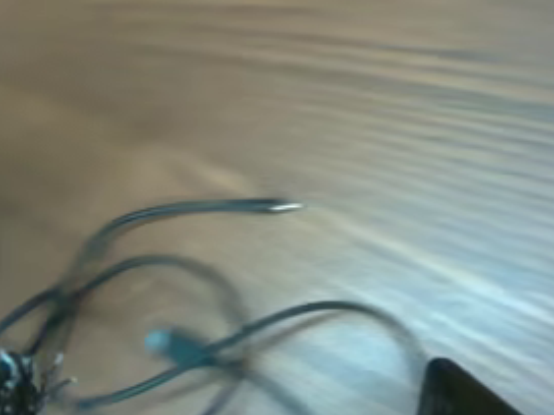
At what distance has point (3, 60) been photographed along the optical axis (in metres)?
0.47

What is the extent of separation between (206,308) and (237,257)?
0.113ft

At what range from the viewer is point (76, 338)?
0.41 meters

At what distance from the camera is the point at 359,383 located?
1.195ft

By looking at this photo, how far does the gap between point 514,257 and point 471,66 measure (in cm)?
11.3

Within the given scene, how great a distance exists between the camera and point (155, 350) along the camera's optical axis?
15.51 inches

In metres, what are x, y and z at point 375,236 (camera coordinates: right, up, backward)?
(0.055, -0.016, -0.380)

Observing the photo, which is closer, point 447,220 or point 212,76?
point 447,220

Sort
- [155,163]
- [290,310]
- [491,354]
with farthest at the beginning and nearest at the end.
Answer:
[155,163]
[290,310]
[491,354]

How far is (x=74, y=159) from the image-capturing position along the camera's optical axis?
0.44 metres

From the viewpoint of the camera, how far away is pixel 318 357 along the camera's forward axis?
0.37m

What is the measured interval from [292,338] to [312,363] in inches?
0.67

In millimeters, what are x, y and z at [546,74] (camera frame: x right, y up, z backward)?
(153, 76, -378)

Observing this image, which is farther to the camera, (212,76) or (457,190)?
(212,76)

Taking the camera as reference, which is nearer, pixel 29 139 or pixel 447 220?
pixel 447 220

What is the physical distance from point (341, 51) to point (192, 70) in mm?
98

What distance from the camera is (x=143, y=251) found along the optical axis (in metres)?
0.41

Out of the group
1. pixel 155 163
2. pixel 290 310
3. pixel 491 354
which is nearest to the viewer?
pixel 491 354

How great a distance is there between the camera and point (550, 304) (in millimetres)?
352

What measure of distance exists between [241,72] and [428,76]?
117mm

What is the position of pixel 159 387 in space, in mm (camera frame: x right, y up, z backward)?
(-68, -104, -389)

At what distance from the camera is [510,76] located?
382 mm
